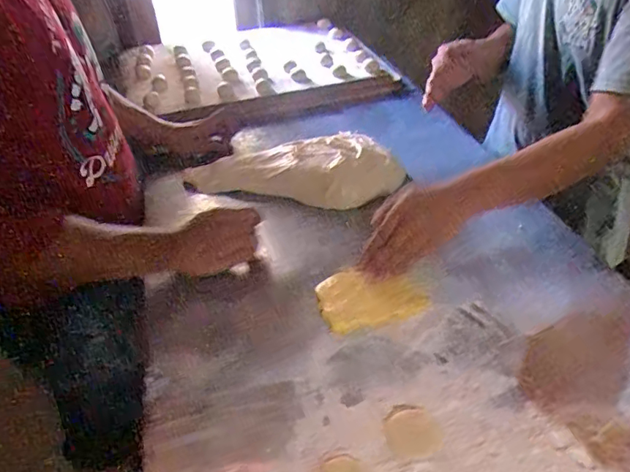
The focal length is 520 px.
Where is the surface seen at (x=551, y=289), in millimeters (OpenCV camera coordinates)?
(328, 75, 727)

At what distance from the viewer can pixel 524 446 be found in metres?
0.535

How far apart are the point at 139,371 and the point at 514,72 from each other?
0.851 m

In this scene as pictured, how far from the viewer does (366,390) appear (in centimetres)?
59.8

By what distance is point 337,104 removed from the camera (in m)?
1.194

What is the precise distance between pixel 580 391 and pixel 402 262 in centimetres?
26.8

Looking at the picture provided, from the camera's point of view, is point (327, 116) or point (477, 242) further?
point (327, 116)

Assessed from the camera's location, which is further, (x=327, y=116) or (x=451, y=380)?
(x=327, y=116)

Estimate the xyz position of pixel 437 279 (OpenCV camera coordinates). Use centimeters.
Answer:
(16.8, 6.0, 72.1)

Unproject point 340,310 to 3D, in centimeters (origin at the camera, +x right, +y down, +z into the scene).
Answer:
(3.4, 9.7, 68.7)

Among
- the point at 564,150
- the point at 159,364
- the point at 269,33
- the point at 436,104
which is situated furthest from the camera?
the point at 269,33

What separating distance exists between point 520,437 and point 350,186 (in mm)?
486

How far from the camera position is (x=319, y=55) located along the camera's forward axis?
1.327 metres

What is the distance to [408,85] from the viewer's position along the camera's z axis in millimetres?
1214

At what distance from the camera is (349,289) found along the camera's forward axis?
71.3cm

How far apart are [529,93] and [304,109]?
46.4cm

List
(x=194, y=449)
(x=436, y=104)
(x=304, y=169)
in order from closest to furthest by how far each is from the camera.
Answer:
(x=194, y=449) < (x=304, y=169) < (x=436, y=104)

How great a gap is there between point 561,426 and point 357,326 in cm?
25.1

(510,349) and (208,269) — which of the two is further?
(208,269)

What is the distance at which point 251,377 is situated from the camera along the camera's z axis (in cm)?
63.2

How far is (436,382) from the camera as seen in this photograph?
602 mm

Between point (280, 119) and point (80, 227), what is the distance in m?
0.600

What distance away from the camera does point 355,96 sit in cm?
119.3
